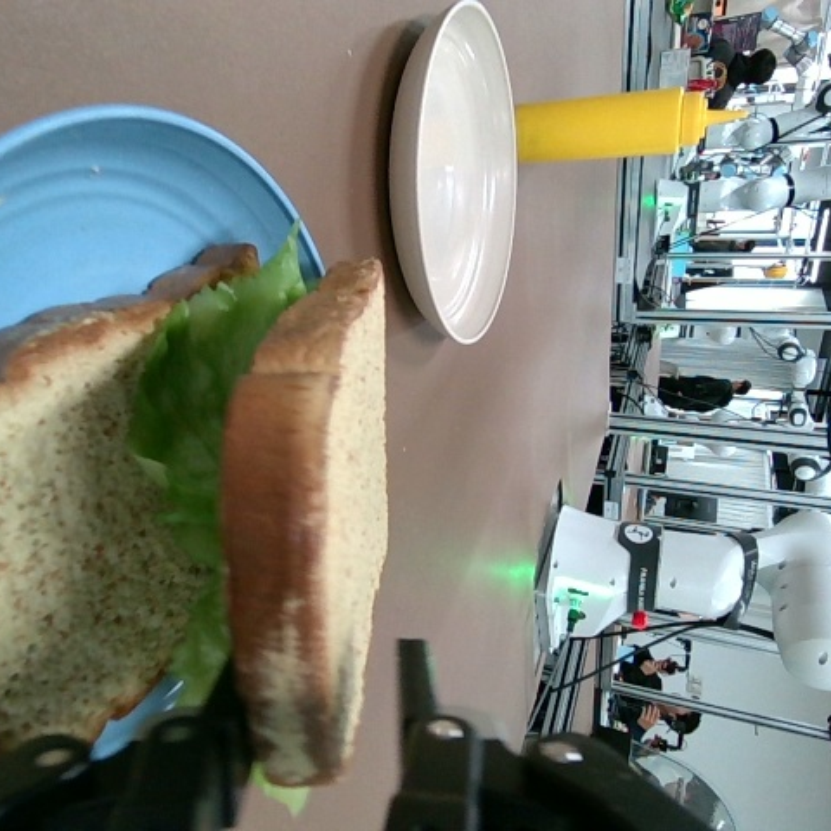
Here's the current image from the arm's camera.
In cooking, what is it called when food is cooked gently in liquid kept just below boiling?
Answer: Simmering
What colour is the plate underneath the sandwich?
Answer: Light blue
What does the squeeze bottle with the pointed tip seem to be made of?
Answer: It seems to be made of plastic.
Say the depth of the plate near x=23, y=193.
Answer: Its depth is about 6.3 inches.
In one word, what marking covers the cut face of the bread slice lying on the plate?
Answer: Speckles
